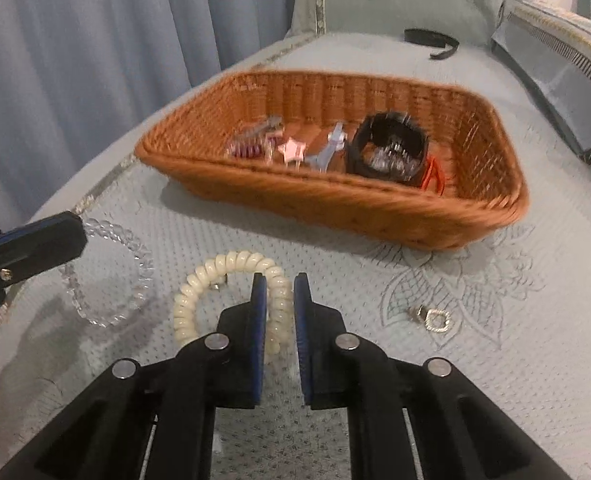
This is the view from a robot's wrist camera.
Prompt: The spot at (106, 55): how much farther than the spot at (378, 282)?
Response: The camera's distance to the spot at (106, 55) is greater than its distance to the spot at (378, 282) by 20.6 cm.

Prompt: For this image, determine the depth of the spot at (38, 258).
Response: The z-distance from the camera to the spot at (38, 258) is 8.4 cm.

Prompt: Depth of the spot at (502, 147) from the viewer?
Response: The range from the camera to the spot at (502, 147) is 16.8 cm.

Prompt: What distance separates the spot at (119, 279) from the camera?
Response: From where the picture was taken, the spot at (119, 279) is about 20.5 cm away.

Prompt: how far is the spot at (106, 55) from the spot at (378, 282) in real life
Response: A straight line from the spot at (378, 282) to the spot at (106, 55) would be 57.6 cm long.

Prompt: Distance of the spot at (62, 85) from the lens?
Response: The spot at (62, 85) sits 35.9 cm from the camera.

